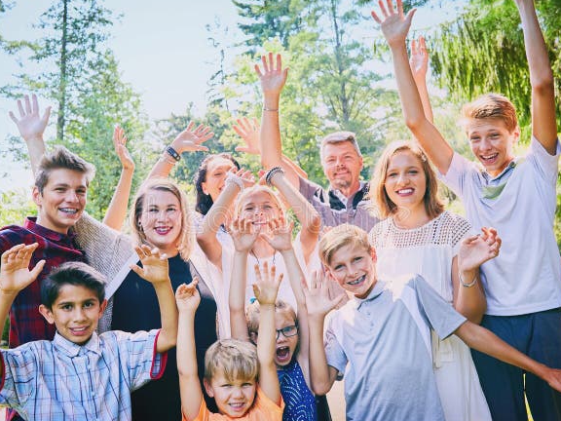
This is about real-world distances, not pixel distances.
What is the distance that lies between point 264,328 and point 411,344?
638mm

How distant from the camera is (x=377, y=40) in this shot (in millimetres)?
4601

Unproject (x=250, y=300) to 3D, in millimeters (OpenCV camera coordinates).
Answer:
(-157, 473, 2635)

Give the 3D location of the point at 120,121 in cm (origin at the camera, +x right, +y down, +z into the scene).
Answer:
(-363, -202, 1127)

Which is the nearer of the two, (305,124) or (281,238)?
(281,238)

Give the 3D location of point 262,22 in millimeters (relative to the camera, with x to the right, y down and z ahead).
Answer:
(-593, -6151, 16342)

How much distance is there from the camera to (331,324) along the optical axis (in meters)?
2.40

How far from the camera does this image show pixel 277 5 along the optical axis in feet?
13.3

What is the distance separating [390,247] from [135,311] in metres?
1.25

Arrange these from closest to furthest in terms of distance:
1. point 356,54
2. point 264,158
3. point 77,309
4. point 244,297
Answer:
point 77,309 → point 244,297 → point 264,158 → point 356,54

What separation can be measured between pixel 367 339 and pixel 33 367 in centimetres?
137

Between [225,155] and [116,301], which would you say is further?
[225,155]

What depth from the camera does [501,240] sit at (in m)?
2.22

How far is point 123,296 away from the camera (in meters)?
2.35

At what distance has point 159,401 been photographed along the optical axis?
88.2 inches

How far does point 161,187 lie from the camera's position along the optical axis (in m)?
2.49

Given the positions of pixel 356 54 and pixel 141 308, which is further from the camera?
pixel 356 54

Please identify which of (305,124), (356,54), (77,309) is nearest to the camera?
(77,309)

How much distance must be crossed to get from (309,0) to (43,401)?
11.5 ft

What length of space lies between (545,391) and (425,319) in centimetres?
63

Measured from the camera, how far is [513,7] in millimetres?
3702

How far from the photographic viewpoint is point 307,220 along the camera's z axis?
9.30 feet

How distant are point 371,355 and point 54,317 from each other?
1.35 m
